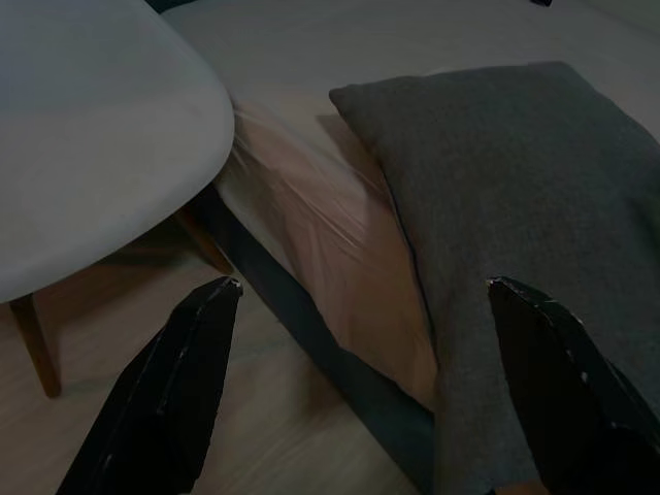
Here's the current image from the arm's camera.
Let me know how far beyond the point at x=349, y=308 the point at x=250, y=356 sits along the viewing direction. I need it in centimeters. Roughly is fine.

Close to 26 cm.

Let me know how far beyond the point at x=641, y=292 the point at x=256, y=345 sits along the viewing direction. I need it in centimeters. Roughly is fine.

Close to 53 cm.

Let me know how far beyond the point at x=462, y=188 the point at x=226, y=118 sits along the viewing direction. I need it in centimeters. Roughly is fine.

Close to 19 cm.

